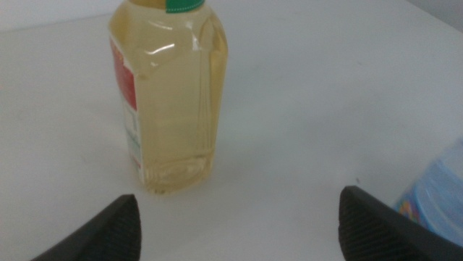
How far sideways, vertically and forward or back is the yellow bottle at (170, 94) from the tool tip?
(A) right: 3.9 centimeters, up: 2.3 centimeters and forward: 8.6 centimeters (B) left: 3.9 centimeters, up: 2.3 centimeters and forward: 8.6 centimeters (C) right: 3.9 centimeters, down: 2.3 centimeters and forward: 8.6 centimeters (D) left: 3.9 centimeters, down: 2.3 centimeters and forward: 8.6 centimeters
B
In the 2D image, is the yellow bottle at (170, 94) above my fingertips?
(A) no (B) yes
B
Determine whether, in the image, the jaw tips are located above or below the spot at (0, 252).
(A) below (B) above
B
